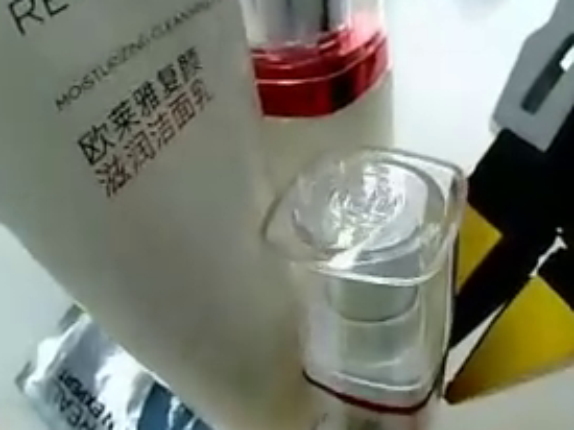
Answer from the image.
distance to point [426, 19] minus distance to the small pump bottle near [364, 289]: 39.4 cm
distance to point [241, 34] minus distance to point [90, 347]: -13.2 cm
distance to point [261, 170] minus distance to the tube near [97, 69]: 3.3 cm
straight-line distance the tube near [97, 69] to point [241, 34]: 3.0 cm
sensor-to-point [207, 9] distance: 6.0 cm
